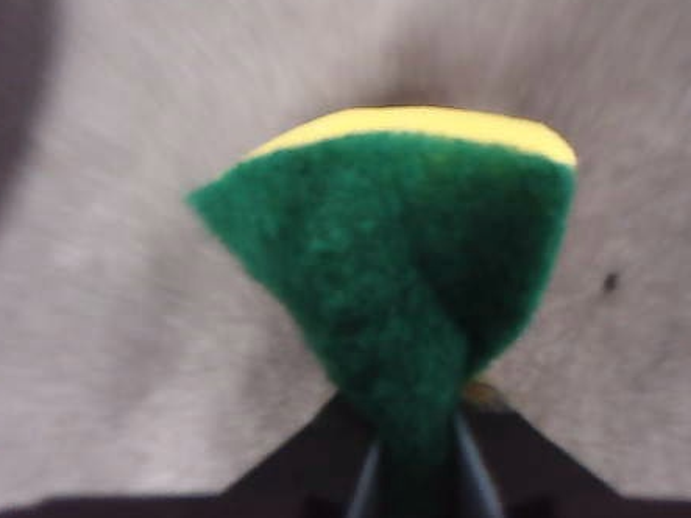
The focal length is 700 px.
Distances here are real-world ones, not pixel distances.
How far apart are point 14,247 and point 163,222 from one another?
0.030 m

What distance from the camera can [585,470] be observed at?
8.5 cm

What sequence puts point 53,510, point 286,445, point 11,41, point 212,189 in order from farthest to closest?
point 11,41 > point 212,189 > point 286,445 > point 53,510

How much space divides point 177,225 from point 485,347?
0.231 feet

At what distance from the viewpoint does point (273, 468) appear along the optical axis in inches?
3.46

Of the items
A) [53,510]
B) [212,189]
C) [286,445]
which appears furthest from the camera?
[212,189]

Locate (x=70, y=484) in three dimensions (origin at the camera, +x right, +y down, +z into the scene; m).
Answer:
(-0.055, 0.045, 0.150)

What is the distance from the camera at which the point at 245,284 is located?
0.146 meters

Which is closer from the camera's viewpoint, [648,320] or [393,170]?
[393,170]

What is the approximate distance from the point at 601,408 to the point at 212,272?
8.4cm

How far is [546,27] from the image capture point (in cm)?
13.9

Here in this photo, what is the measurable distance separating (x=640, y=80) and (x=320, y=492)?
10.6 cm

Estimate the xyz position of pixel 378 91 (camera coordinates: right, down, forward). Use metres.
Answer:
(0.007, -0.034, 0.141)

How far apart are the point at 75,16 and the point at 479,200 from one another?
0.095 metres

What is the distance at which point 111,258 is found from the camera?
5.84 inches

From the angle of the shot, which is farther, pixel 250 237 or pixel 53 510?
pixel 250 237

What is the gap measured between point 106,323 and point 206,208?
0.035 metres

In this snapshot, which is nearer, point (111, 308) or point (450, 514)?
point (450, 514)

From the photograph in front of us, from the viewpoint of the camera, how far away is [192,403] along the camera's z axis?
14.8cm

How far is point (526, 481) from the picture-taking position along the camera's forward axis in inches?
3.27

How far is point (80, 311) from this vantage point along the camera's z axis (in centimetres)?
14.9

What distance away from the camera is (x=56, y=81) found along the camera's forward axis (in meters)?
0.147

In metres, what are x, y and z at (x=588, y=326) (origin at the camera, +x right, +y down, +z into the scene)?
(0.050, 0.014, 0.140)
